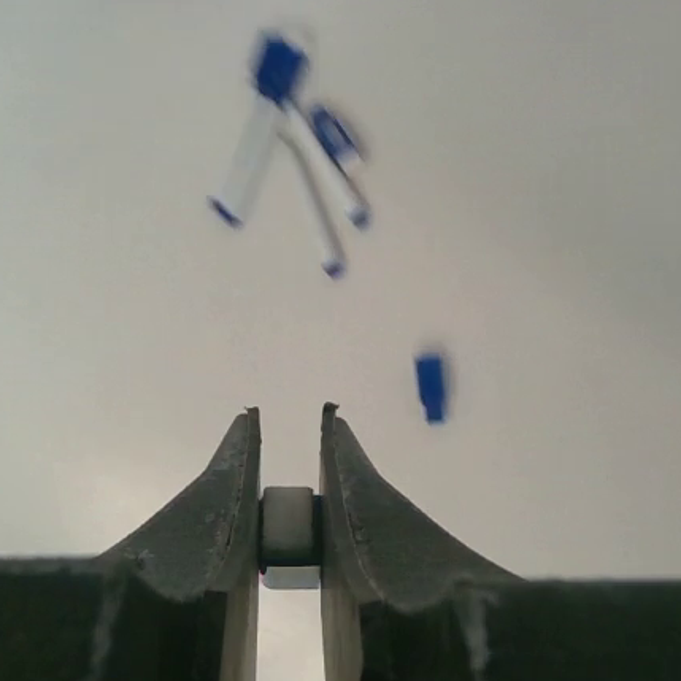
- Looking at the image, how far left or right of the fingertips is the thin white plastic marker pen at pixel (278, 61)?
- About 0.010 metres to the left.
- How far in front of the end effector tip, along its axis, is the thin white plastic marker pen at pixel (278, 61)?
- Approx. 0.289 metres.
